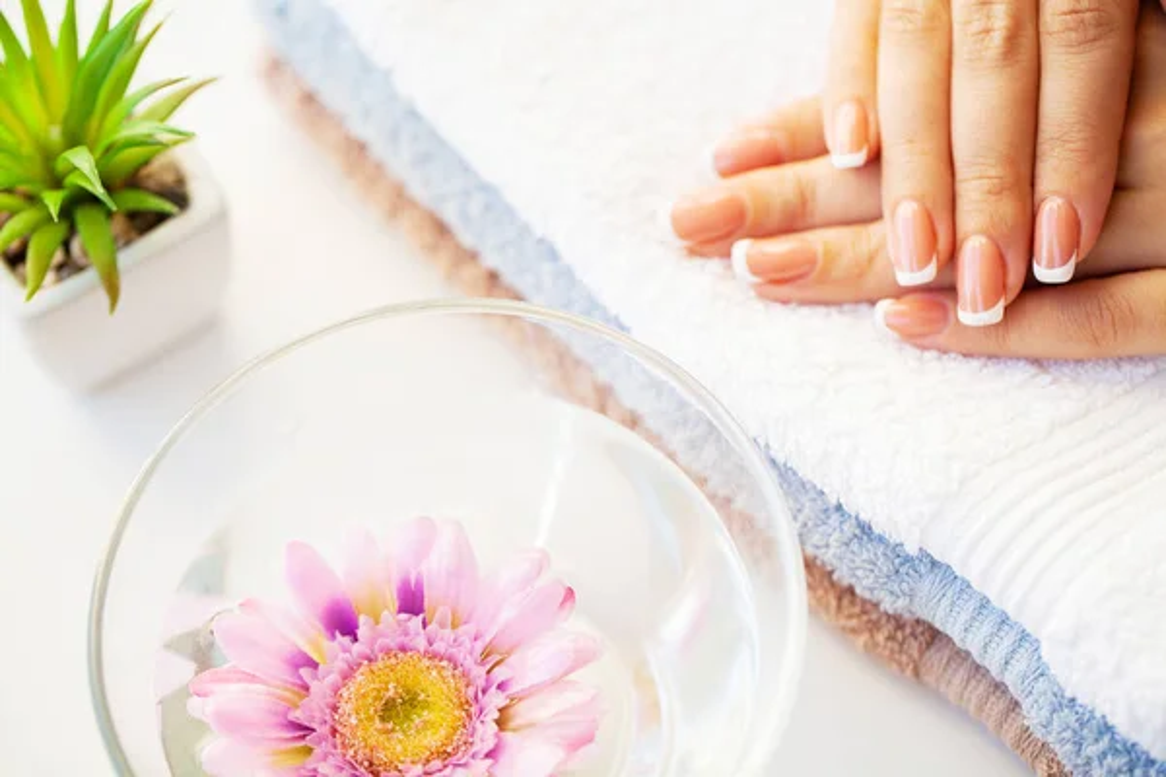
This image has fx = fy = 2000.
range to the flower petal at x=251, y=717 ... 37.5 centimetres
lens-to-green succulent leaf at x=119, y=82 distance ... 44.4 centimetres
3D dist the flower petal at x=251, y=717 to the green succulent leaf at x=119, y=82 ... 15.2 centimetres
